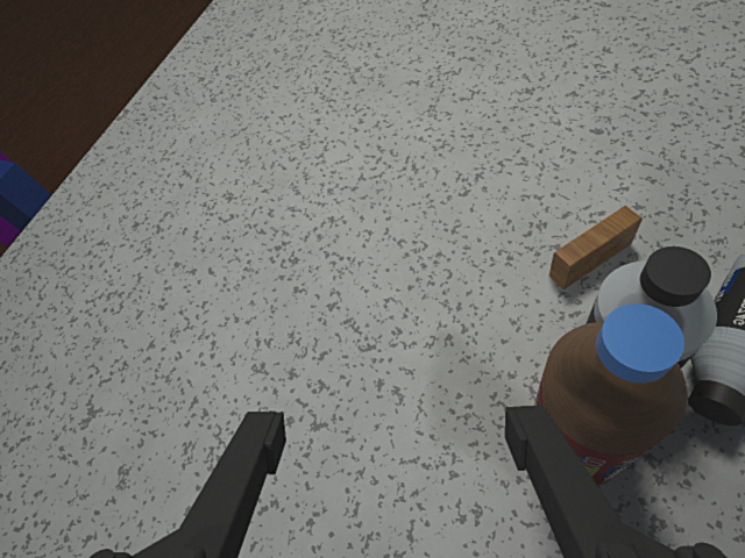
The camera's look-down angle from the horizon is 57 deg.
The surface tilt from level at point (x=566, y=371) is 61 deg.
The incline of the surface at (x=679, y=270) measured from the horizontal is 0 deg.
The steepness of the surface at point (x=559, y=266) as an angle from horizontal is 89 deg.
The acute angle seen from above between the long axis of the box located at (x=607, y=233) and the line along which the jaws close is 31 deg.
